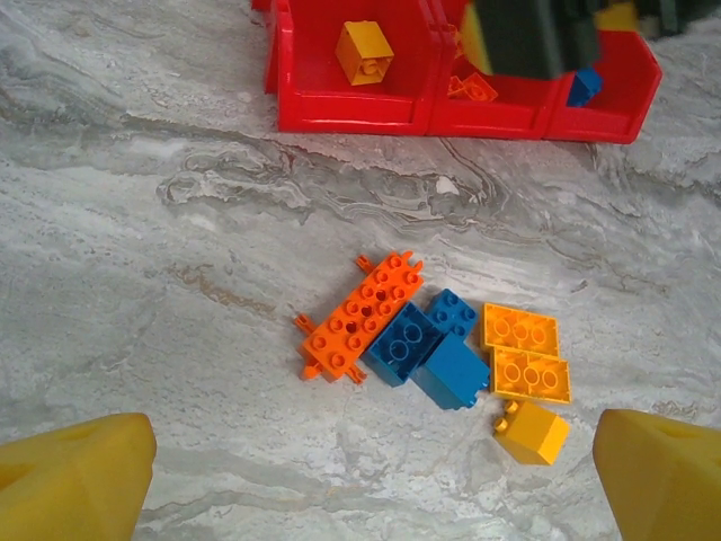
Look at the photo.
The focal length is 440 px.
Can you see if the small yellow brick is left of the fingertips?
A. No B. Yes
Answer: A
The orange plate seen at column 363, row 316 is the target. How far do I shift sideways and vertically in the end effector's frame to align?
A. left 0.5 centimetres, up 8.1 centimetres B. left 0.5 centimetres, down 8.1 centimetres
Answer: B
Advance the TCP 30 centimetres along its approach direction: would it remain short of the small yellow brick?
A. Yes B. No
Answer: B
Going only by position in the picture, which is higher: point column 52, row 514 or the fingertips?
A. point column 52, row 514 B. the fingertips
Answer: B
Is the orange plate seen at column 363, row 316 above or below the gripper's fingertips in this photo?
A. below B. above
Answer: B
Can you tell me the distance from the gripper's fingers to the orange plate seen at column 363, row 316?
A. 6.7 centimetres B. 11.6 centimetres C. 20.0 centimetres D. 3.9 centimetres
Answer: C
